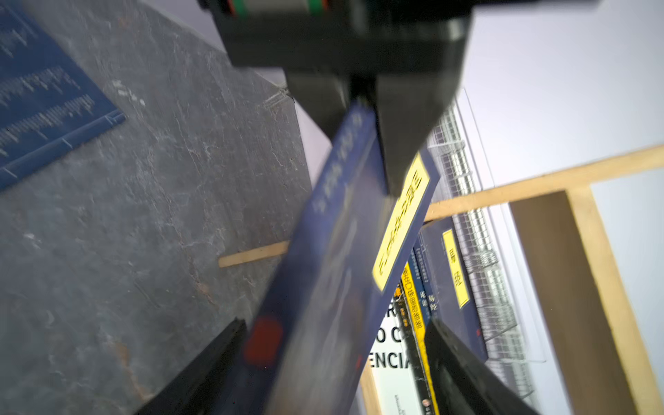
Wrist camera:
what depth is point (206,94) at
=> 16.5 in, roughly.
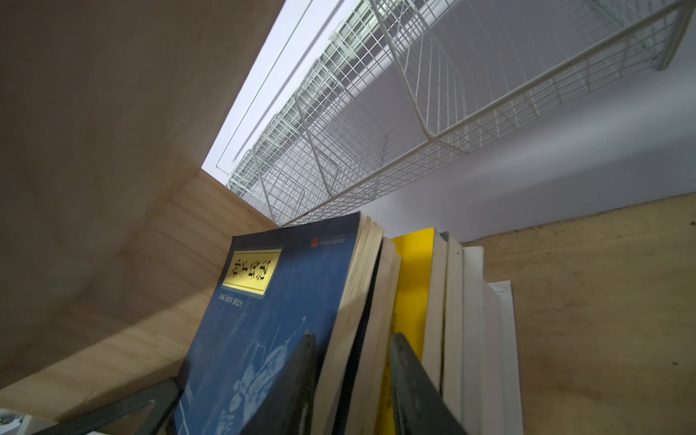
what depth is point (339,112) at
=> 13.1 in, roughly.
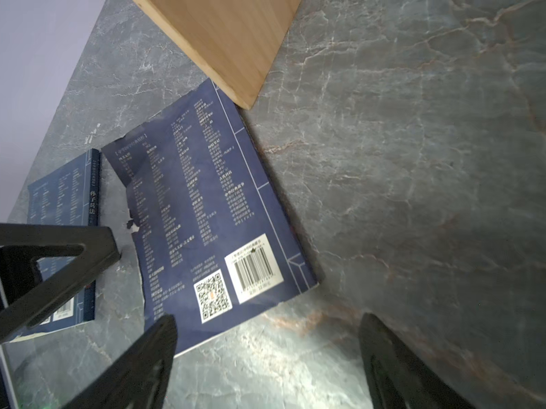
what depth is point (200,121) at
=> 7.7 in, roughly.
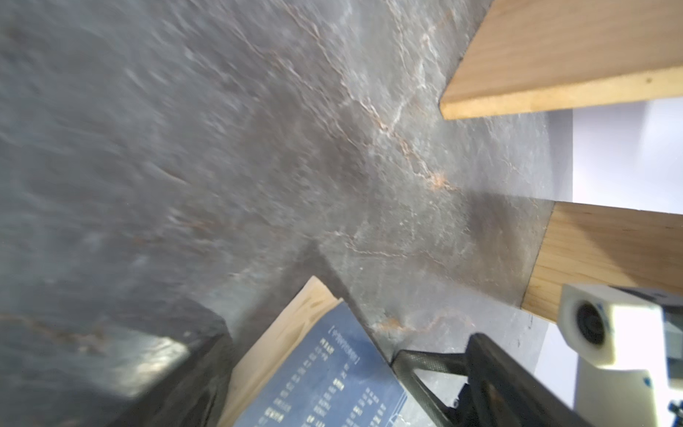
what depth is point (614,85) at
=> 4.2 in, roughly.
